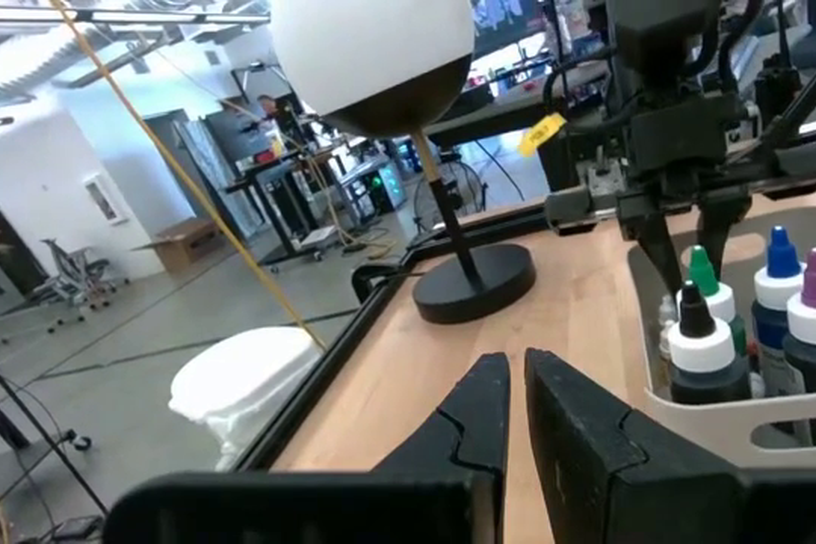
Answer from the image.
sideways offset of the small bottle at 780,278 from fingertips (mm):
147 right
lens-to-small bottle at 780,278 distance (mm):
243
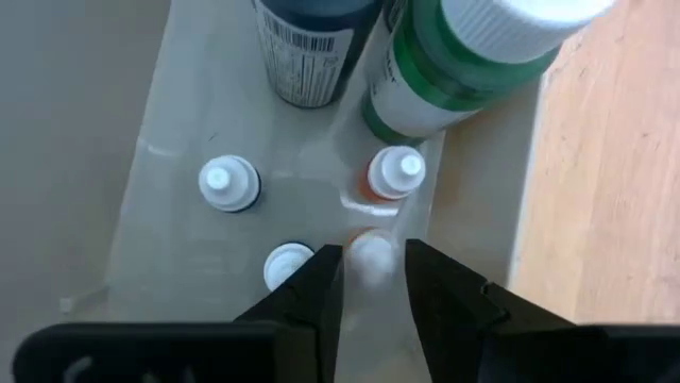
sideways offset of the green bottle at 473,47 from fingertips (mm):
15 right
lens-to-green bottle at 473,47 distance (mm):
66
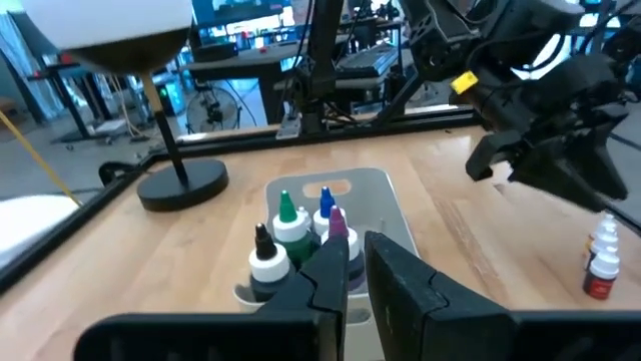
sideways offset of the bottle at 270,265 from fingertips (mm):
49 left
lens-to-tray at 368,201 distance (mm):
401
